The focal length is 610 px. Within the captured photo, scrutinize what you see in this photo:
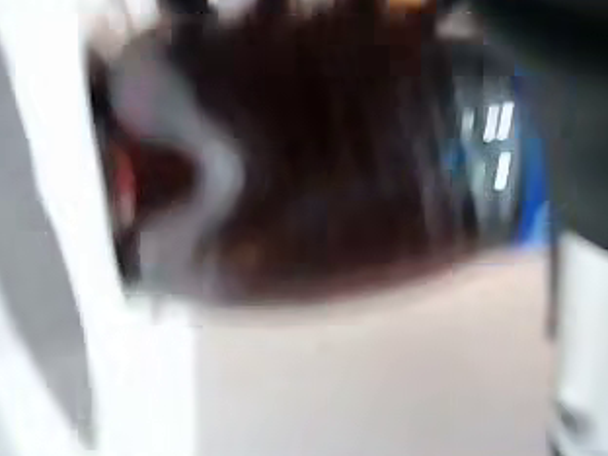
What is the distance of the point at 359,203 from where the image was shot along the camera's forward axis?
131mm

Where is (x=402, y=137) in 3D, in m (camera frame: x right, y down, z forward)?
(0.021, -0.020, 0.129)

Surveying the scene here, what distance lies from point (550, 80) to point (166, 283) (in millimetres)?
102

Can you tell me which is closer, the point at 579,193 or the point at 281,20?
the point at 579,193

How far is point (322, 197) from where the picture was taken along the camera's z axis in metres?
0.132

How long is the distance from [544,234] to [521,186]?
0.013 meters

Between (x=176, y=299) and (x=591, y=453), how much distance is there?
0.091m

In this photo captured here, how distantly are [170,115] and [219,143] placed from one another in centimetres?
1.3

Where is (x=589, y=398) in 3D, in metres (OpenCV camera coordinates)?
(0.040, 0.024, 0.085)

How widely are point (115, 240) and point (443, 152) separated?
3.02 inches

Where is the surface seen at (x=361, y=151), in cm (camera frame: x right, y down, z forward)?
(1.3, -1.7, 13.0)

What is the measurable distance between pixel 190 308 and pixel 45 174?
0.045 metres

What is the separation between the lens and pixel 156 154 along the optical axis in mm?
138

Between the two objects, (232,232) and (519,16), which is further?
(232,232)

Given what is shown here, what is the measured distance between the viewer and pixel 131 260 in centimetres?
14.3

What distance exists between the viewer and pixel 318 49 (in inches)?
5.18

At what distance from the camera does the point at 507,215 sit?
0.430 feet

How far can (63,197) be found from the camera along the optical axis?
0.130 m

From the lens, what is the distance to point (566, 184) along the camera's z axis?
0.069 meters

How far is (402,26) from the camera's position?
0.426 ft

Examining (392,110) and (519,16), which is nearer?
(519,16)
